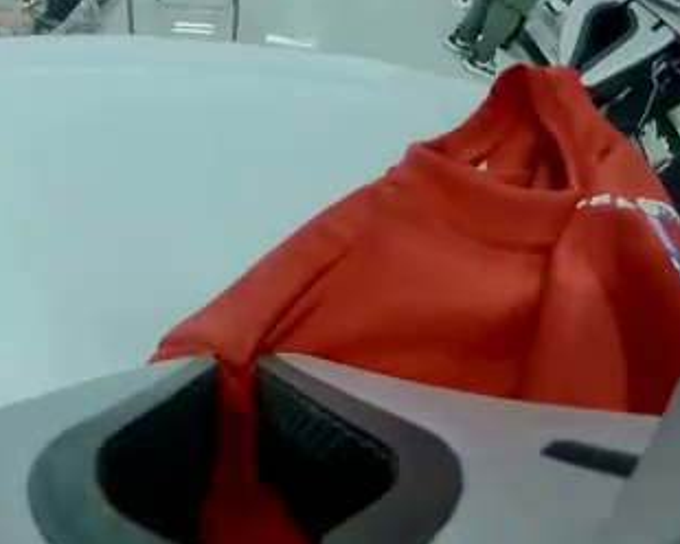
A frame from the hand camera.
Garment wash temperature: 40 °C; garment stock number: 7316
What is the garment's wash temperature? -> The garment's wash temperature is 40 °C.
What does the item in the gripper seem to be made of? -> It seems to be made of soft fabric.
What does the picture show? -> A gripper holds part of a red garment lying on a pale, smooth surface, with someone's legs and some equipment in the background.
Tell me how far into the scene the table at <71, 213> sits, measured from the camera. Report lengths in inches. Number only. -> 5.1
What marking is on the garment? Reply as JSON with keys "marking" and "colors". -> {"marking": "printed design", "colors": ["white", "blue"]}
